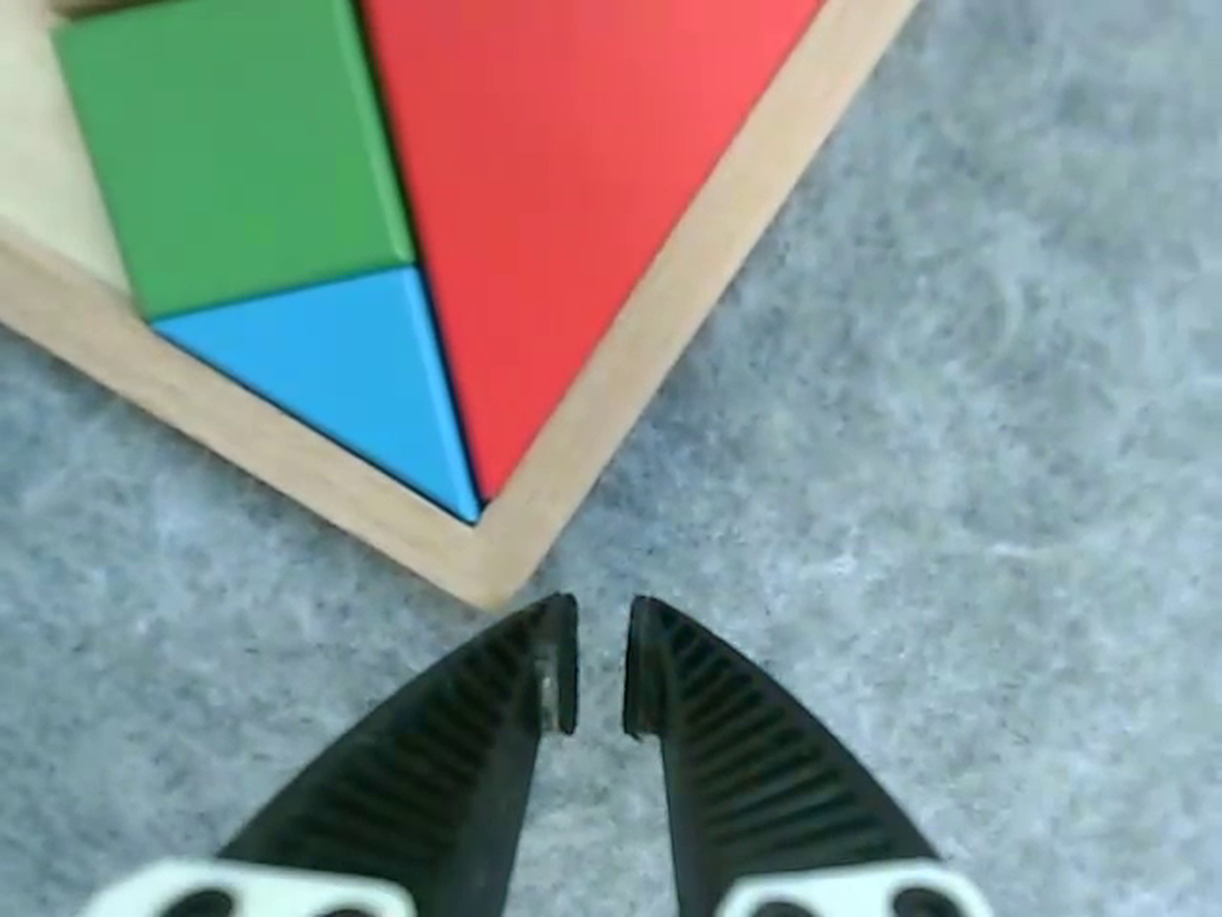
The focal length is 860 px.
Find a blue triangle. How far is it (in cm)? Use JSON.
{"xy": [346, 354], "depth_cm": 11.0}
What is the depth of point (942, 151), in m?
0.116
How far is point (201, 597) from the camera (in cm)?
12.5
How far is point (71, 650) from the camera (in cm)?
12.5
